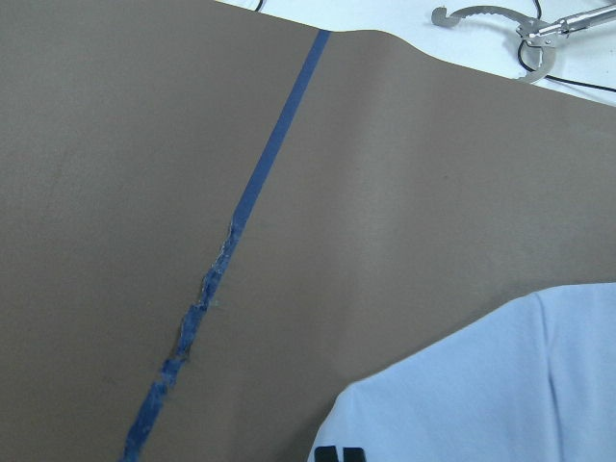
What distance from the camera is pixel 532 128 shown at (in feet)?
1.107

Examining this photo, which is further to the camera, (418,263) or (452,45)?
(452,45)

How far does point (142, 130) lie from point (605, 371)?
326mm

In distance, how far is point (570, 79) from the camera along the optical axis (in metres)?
0.522

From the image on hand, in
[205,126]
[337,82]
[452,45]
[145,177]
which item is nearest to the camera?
[145,177]

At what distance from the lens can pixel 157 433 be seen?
22.1 centimetres

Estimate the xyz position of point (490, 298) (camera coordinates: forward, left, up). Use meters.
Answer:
(0.269, -0.109, -0.039)

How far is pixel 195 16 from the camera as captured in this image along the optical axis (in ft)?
1.213

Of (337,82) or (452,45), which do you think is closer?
(337,82)

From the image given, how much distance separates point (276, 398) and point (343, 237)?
4.09 inches

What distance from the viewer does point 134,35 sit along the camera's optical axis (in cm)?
35.5

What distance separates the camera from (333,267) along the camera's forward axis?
271 millimetres

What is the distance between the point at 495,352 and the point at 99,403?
0.696 feet

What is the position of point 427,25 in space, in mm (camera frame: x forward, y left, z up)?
(546, -146, 254)

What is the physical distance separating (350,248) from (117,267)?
0.139 m

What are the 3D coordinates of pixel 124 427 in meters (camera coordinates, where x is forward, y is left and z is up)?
(0.221, 0.091, -0.096)

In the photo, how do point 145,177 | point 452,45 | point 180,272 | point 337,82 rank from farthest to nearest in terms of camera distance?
point 452,45
point 337,82
point 145,177
point 180,272

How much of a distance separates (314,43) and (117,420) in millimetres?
302

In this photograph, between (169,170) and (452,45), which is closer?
(169,170)

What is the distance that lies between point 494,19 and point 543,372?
47.8 cm

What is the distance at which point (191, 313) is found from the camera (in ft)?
0.822

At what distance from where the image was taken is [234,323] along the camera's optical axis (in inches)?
9.83

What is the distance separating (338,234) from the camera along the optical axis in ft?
0.925
